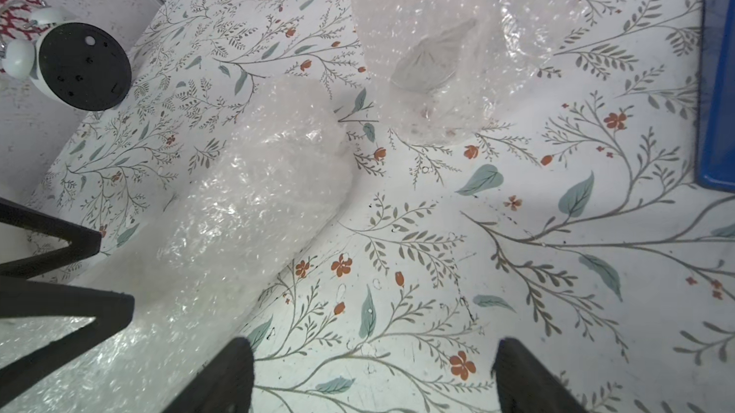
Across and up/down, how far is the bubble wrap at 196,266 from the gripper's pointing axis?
Go 12.4 centimetres to the left and 6.8 centimetres down.

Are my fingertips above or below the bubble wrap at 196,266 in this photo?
In the photo, the fingertips are below the bubble wrap at 196,266.

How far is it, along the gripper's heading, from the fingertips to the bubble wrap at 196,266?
It's 11.2 centimetres.

